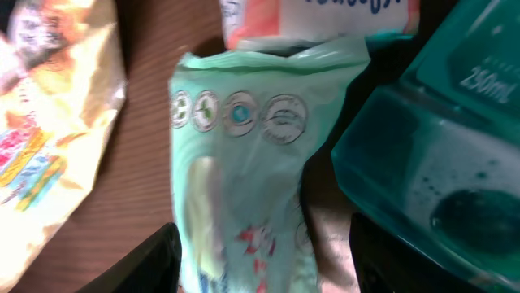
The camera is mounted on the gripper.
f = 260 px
For a robot that picked up the blue Listerine bottle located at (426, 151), which way would it carry it to reach the snack bag located at (257, 101), left or right in the frame?
left
In the camera image, is the packet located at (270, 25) up or down from the snack bag located at (257, 101)?
up
Left or right: which way does the packet travel to reach the blue Listerine bottle in this shot?
right
Quick one: in the image, is the blue Listerine bottle down or up from the snack bag located at (257, 101)?
down
